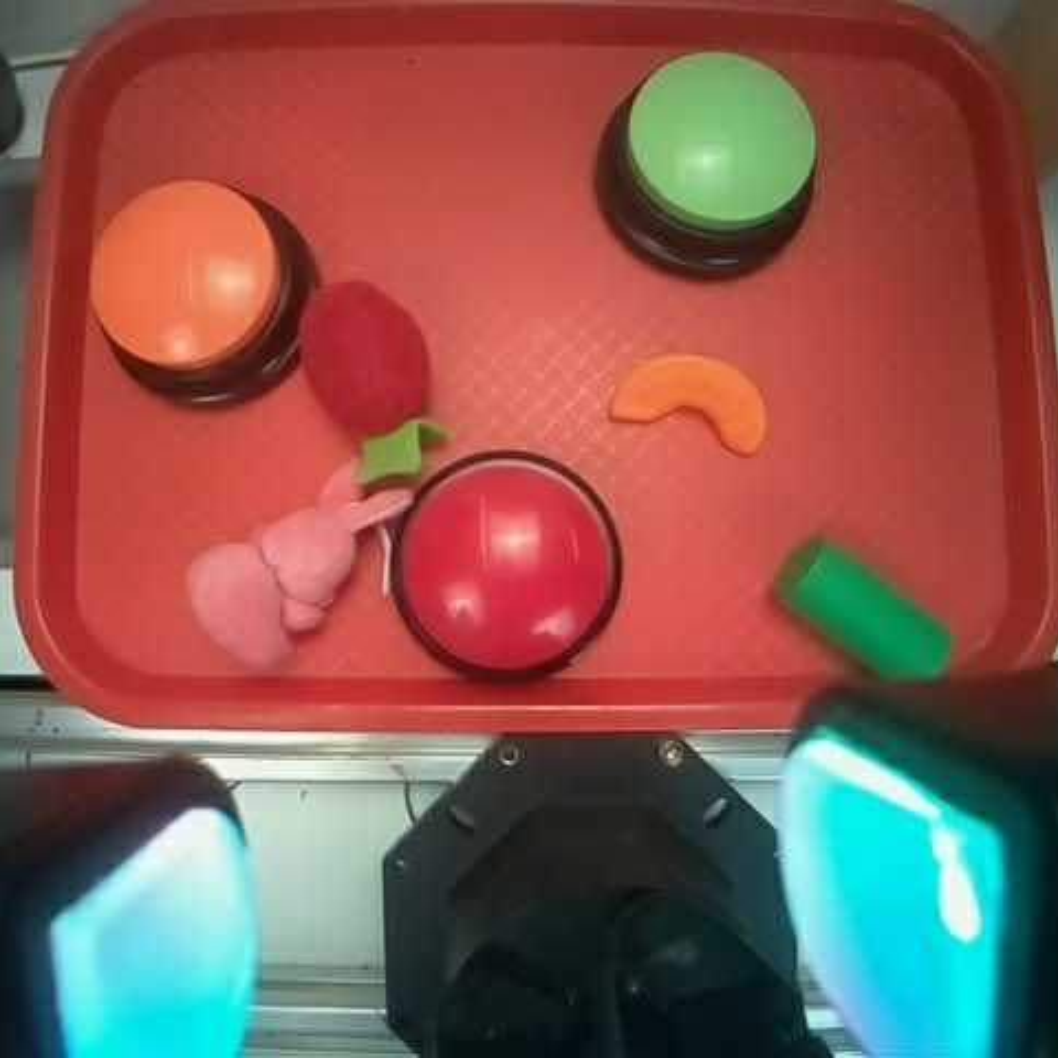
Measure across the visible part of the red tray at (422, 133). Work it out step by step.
Physical span ≈ 40.2 cm
Edge pixels: (27, 365), (1052, 365)
Apparent span = 1052 - 27 = 1025 px
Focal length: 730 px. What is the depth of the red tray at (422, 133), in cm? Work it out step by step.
Depth = focal length * physical span / apparent span = 730 * 40.2 / 1025 = 28.6 cm
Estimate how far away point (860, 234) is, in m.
0.292
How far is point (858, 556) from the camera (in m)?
0.284
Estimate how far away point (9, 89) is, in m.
0.282
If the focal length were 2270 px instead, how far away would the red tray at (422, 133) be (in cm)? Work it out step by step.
Depth = focal length * physical span / apparent span = 2270 * 40.2 / 1025 = 89.0 cm
